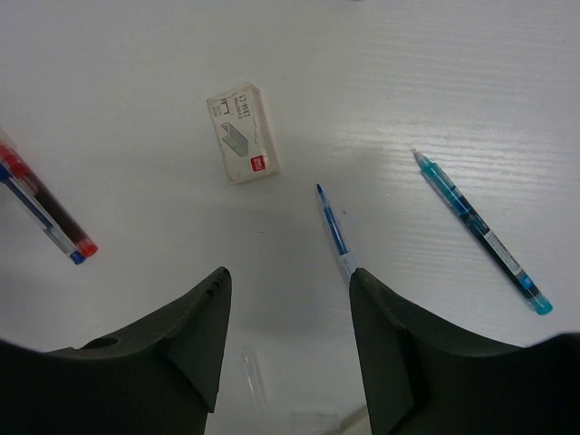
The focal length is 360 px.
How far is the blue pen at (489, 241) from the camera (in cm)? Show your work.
True size ≈ 12.3 cm
Edge pixels: (413, 148), (548, 313)
Size in the image = √((548 − 413)² + (313 − 148)²) = 213 px
Distance from the camera = focal length × true size / size in the image = 360 × 12.3 / 213 = 20.8 cm
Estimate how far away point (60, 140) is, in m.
0.25
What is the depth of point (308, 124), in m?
0.22
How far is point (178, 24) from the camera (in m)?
0.22
